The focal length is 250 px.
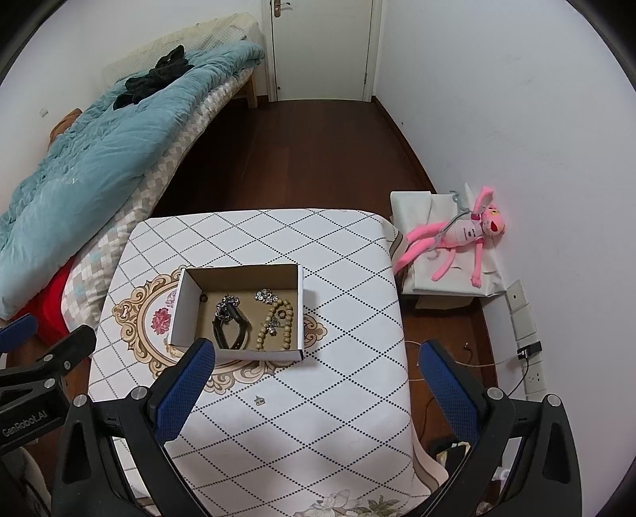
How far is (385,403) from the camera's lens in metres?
0.298

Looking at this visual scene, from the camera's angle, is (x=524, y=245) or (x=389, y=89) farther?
(x=389, y=89)

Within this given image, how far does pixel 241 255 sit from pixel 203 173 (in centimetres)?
109.9

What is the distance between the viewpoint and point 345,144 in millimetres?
1393

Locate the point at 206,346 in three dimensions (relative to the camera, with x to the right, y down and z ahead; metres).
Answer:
(-0.048, 0.033, 0.096)

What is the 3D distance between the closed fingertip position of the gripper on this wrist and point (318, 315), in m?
0.241

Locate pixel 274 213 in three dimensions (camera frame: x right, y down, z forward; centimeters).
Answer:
(-8.4, -11.2, 47.3)

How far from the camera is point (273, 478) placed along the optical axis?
0.786 feet

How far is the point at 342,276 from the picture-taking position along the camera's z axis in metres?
0.402

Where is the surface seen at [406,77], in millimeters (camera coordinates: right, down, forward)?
(558, -1202, 1099)

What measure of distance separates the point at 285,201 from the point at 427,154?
77.8cm

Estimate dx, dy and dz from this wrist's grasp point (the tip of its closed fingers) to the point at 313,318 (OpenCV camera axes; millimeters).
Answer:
(-6, 36, 236)

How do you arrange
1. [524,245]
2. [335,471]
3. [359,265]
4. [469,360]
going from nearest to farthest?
[335,471]
[359,265]
[524,245]
[469,360]

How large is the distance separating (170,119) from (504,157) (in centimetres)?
107.8

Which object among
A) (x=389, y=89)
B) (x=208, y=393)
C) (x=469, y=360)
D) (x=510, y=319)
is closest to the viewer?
(x=208, y=393)

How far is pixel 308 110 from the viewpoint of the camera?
168.5 cm

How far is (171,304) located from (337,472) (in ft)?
1.225

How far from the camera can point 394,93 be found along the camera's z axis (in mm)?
1350

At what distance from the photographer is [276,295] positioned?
38.2 centimetres

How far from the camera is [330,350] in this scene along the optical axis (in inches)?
13.39

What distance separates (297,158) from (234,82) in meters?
0.636

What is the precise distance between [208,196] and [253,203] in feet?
0.876

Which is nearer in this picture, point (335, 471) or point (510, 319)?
point (335, 471)

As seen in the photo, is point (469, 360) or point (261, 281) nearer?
point (261, 281)

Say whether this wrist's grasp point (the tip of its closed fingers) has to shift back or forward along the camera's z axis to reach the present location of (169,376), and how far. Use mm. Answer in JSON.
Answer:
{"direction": "back", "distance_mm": 57}

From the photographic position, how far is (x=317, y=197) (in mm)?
1131

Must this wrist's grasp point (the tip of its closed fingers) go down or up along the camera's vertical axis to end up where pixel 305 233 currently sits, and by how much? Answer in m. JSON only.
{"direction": "up", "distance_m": 0.105}
